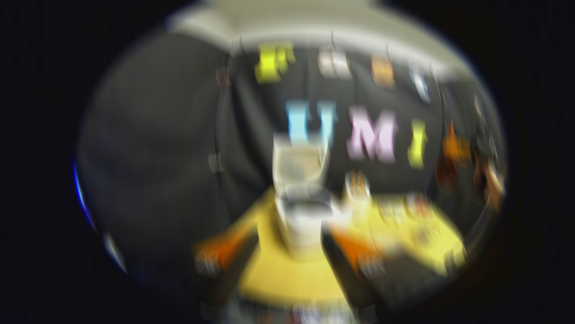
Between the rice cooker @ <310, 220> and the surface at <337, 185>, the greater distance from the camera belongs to the surface at <337, 185>.
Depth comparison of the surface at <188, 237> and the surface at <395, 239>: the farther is the surface at <188, 237>.
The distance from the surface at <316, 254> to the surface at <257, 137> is 0.852 m.
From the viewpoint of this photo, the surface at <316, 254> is 0.403 m away.
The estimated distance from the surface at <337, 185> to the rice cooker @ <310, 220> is 0.610 m.
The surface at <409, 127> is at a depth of 0.681 m.
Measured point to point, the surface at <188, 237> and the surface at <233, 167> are 0.676 m apart.
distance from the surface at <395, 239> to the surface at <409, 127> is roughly 0.793 m
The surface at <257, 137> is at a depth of 0.969 m.
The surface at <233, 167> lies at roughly 1.024 m from the camera.
